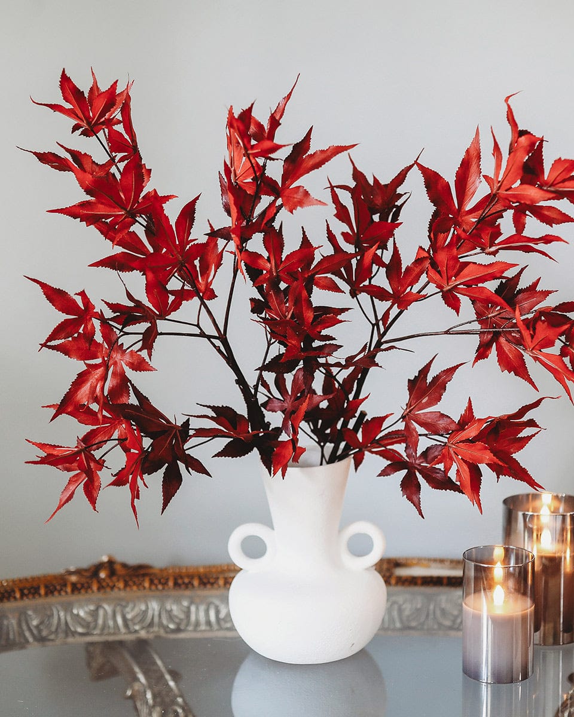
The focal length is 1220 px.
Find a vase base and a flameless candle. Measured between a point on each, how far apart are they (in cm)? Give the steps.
Vase base: at (308, 616), depth ≈ 126.4 cm
Flameless candle: at (498, 613), depth ≈ 124.5 cm
Offset across the image ≈ 19.4 cm
Depth offset = 126.4 − 124.5 = 1.9 cm
Total distance = √(offset across the image² + depth offset²) = √(19.4² + 1.9²) = 19.5 cm
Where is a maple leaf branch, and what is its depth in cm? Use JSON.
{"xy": [231, 362], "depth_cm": 125.9}
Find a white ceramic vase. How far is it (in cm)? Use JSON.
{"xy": [307, 573], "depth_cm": 128.7}
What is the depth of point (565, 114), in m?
1.488
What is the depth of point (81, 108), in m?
1.181
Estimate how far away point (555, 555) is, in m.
1.340
